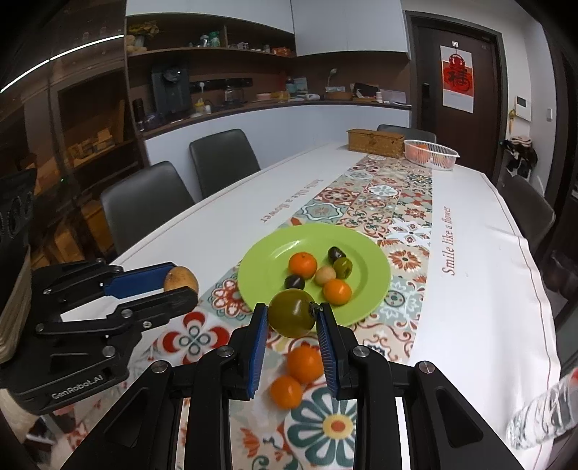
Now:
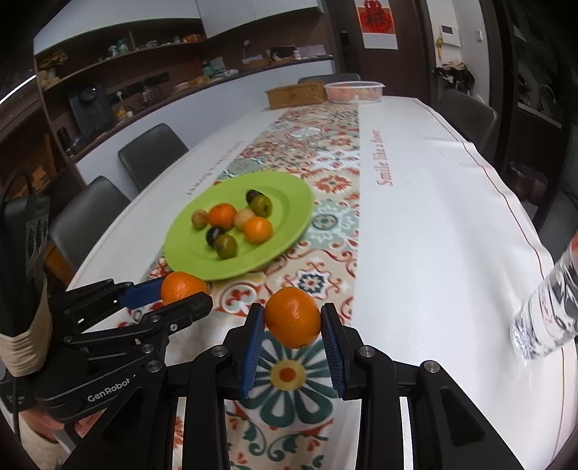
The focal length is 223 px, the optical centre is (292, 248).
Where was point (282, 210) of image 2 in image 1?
[360, 277]
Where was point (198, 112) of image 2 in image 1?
[275, 128]
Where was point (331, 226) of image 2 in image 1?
[398, 304]
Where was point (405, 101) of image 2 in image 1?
[474, 175]
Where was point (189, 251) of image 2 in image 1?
[264, 288]
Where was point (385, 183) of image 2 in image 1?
[449, 271]
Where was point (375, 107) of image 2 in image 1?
[447, 176]
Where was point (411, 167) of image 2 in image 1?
[472, 259]
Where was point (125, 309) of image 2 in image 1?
[180, 319]
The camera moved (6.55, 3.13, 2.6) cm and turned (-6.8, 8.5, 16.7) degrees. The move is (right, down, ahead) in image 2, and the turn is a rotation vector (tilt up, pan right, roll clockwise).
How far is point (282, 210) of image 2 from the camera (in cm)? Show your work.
Same point in image 1: (360, 277)
Lens distortion: small
With the camera's turn undone = (360, 277) rotated by (6.8, -8.5, -16.7) degrees = (327, 235)
Shift in x = 327 − 282 = 45 px
Pixels from centre = 327 − 292 = 35 px
Depth = (focal length × move right − pixels from centre × move ahead) / shift = (223 × 6.55 − 35 × 2.6) / 45 = (1460.65 − 91) / 45 = 1369.65 / 45 = 30.4 cm
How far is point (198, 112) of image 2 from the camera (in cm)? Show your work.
Same point in image 1: (275, 128)
Lens distortion: too large to triangulate
Estimated depth ≈ 125.8 cm
